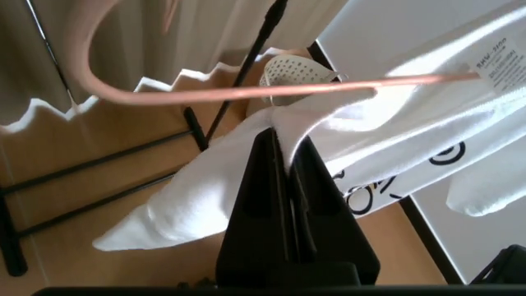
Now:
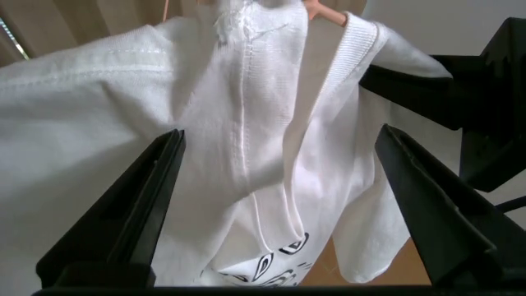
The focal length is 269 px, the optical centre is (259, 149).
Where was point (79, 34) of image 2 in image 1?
out of view
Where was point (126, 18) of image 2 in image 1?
out of view
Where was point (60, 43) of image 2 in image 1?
out of view
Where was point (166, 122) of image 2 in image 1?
out of view
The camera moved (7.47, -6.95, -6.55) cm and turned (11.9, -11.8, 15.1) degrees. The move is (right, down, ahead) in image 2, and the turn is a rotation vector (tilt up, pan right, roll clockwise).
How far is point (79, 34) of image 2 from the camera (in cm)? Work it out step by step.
In image 1: out of view, so can't triangulate
Estimated depth: about 64.9 cm
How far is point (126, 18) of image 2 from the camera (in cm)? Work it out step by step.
In image 1: out of view, so can't triangulate
Estimated depth: about 68.1 cm
